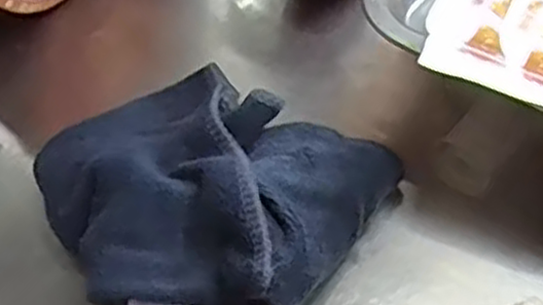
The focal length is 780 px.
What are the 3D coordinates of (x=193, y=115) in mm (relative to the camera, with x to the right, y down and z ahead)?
(-37, -18, 371)

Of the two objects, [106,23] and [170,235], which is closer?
[170,235]

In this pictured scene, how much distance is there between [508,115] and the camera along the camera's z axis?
35.5cm

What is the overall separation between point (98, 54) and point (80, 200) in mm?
168

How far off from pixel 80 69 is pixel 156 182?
0.183m

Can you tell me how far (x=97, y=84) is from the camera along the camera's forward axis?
51.5 cm

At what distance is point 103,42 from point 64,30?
0.025 meters

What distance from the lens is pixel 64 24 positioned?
49.5 centimetres

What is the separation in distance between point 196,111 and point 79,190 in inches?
2.58

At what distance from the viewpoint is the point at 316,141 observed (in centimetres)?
35.5

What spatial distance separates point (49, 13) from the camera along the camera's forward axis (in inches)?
19.38

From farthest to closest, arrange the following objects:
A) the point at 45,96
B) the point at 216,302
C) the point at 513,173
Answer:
the point at 45,96 → the point at 513,173 → the point at 216,302

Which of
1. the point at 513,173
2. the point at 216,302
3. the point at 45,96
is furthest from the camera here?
the point at 45,96

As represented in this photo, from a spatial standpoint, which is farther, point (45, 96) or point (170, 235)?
point (45, 96)

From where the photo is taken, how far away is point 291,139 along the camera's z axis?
355 millimetres

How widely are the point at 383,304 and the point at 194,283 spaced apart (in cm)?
8.6

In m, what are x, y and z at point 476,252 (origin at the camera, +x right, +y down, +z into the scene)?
(0.097, 0.047, 0.360)

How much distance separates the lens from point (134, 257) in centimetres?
33.3

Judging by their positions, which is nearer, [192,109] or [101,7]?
[192,109]

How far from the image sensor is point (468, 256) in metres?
0.359

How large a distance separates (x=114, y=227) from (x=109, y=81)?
20.3 cm

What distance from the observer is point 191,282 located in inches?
12.91

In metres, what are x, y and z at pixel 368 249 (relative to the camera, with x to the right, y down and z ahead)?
(0.046, 0.046, 0.363)
